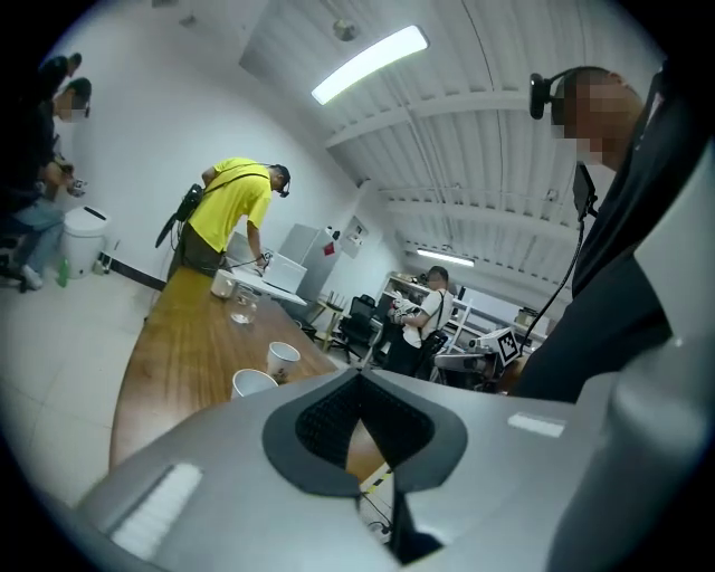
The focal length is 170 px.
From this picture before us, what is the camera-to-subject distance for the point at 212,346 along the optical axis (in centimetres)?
32.5

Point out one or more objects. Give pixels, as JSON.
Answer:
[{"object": "long ceiling lamp", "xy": [368, 65]}, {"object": "yellow shirt", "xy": [234, 212]}]

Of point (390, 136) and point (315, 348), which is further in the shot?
point (390, 136)

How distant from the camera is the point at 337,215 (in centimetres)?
259.2

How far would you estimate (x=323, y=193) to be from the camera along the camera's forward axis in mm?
2305

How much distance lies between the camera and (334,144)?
193.9cm

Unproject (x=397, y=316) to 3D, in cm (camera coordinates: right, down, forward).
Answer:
(47.4, 38.4, 195.2)

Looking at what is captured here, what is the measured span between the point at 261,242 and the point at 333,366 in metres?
1.939

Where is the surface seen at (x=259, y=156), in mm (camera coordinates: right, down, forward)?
(-1161, -1524, 1556)

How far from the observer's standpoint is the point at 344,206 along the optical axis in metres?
2.631

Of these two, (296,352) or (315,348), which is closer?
(296,352)

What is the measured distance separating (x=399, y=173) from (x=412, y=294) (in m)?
2.751

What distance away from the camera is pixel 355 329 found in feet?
9.497

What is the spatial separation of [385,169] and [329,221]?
3.962 feet

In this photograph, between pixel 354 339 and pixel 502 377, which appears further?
pixel 354 339

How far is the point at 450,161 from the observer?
1585mm

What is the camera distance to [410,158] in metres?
1.864

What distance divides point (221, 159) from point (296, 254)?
1419 mm
